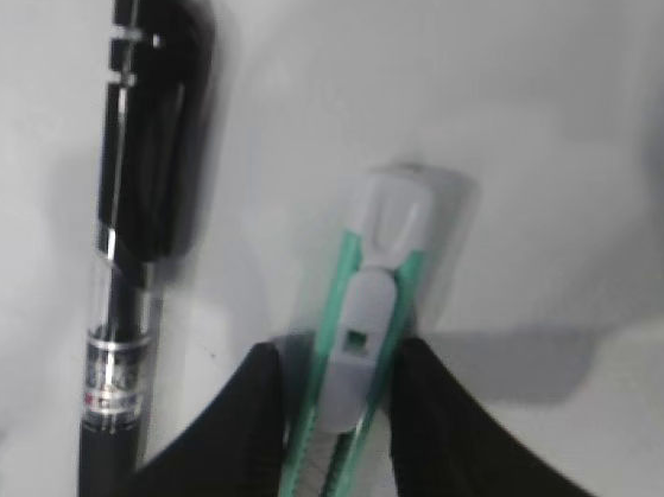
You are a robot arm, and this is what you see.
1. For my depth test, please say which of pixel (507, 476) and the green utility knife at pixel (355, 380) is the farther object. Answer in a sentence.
Between the green utility knife at pixel (355, 380) and pixel (507, 476), the one that lies farther from the camera is the green utility knife at pixel (355, 380).
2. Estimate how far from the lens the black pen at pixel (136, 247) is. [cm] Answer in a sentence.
From the viewpoint of this photo, the black pen at pixel (136, 247) is 10.7 cm away.
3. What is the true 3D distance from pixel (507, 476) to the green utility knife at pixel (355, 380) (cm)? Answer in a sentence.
Pixel (507, 476) and the green utility knife at pixel (355, 380) are 3.8 cm apart.
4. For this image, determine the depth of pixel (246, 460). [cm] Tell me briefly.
Pixel (246, 460) lies at roughly 7.9 cm from the camera.
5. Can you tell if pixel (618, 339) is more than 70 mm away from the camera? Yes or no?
Yes
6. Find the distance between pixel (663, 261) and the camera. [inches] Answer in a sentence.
Relative to the camera, pixel (663, 261) sits at a depth of 4.3 in.
